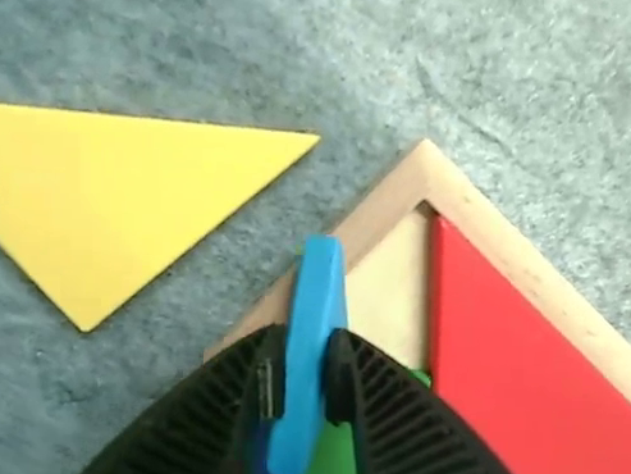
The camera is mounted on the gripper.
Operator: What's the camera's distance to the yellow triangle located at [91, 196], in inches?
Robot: 5.0
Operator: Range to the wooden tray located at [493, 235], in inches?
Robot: 5.0
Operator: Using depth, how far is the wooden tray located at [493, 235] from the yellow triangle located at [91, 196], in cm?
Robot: 8.8
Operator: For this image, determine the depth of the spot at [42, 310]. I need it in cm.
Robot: 14.2
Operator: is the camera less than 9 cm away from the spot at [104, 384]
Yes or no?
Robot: No.
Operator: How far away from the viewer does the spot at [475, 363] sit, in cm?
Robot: 13.3
